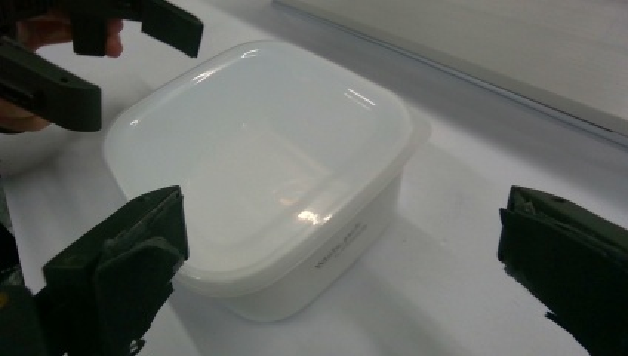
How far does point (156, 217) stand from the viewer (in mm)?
73

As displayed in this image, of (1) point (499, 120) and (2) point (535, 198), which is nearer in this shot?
(2) point (535, 198)

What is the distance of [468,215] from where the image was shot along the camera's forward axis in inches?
6.69

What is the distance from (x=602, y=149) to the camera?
0.181 metres

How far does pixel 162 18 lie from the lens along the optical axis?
201 mm

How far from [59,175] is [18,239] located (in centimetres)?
5.2

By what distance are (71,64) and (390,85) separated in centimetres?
33.3

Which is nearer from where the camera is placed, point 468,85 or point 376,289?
point 376,289

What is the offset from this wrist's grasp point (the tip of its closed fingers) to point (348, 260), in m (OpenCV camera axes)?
(0.009, 0.036, 0.052)

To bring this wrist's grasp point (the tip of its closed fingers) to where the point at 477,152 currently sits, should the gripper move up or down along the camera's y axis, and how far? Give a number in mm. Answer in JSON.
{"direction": "up", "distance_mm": 22}

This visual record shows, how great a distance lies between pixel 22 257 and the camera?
198mm

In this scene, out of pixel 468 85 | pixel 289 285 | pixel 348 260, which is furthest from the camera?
pixel 468 85

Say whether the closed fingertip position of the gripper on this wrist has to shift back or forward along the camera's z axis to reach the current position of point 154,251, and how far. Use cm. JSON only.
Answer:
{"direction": "back", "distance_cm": 4.3}

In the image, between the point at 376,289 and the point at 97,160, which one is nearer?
the point at 376,289

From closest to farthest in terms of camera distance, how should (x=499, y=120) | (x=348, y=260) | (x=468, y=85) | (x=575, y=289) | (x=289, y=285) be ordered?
1. (x=575, y=289)
2. (x=289, y=285)
3. (x=348, y=260)
4. (x=499, y=120)
5. (x=468, y=85)

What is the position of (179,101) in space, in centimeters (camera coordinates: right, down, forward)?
(-6.6, -3.8, 16.0)

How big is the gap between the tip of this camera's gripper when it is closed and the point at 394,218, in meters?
0.074

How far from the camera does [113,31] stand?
0.641ft

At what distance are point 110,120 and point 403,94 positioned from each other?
24.1 cm

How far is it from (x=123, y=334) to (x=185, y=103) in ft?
0.403

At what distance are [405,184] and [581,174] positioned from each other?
0.306 feet

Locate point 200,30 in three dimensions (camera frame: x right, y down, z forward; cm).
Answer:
(-7.1, -9.3, 20.2)

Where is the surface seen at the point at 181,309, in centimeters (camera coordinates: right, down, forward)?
(-6.7, 6.7, 16.3)

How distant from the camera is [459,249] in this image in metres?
0.160

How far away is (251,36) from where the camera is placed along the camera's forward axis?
0.322 m

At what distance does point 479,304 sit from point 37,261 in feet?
0.811

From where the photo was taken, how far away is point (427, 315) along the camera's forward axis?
0.473ft
